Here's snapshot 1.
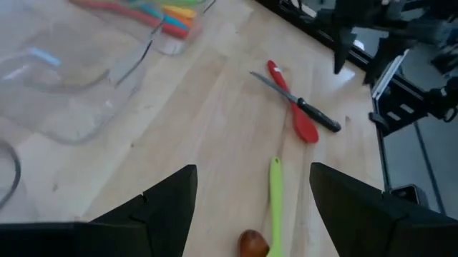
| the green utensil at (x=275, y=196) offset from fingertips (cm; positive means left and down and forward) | -5.0, 13.3, 16.5 |
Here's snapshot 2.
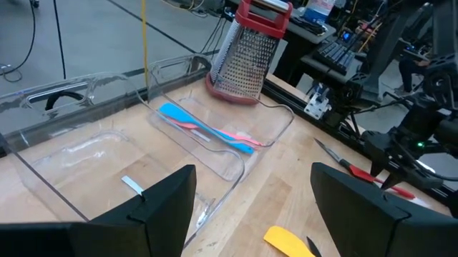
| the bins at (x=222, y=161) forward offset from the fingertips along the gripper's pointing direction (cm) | 29.1 |
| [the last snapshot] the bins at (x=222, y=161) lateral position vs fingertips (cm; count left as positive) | 2.7 |
